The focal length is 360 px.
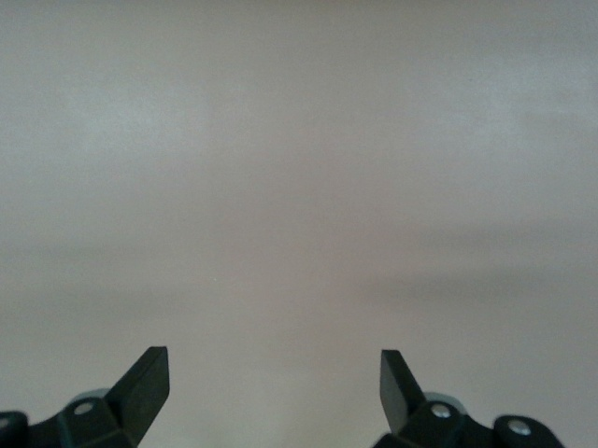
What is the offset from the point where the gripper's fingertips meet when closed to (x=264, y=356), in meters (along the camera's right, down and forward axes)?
(-0.049, 0.154, 0.426)

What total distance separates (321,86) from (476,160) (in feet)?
0.818

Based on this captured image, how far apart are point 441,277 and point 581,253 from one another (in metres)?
0.214

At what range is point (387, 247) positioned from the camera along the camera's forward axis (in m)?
0.551

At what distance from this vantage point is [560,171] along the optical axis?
1.721 ft

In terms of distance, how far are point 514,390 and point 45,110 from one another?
0.850 metres

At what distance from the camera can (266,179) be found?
53.8 cm

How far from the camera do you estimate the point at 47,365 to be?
603mm

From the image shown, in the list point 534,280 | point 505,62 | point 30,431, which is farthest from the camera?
point 534,280

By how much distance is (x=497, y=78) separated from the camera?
50.4 cm

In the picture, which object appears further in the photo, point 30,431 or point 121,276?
point 121,276

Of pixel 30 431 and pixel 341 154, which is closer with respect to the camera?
pixel 30 431

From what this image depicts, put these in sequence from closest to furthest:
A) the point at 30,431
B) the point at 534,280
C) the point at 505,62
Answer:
the point at 30,431 → the point at 505,62 → the point at 534,280

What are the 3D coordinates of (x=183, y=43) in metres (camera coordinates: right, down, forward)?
(-0.166, -0.257, 0.506)

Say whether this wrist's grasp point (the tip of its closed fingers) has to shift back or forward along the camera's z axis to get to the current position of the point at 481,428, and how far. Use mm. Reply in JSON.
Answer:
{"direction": "back", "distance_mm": 60}

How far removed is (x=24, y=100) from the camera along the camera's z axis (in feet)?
1.724

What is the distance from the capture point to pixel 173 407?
61.3cm

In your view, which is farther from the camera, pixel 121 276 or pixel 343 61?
pixel 121 276

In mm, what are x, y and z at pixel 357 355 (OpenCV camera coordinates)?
(91, 210, 584)

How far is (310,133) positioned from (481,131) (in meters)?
0.246

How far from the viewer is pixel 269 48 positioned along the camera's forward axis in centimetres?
50.4

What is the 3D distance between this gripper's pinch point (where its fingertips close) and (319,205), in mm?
391

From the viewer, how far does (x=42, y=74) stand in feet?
1.700

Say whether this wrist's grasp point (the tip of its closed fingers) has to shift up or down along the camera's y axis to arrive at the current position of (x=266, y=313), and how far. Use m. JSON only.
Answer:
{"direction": "down", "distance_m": 0.080}

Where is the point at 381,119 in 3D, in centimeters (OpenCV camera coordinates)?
(11.5, -15.2, 51.8)

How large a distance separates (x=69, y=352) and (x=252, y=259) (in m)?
0.352

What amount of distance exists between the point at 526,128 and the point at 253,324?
0.504m
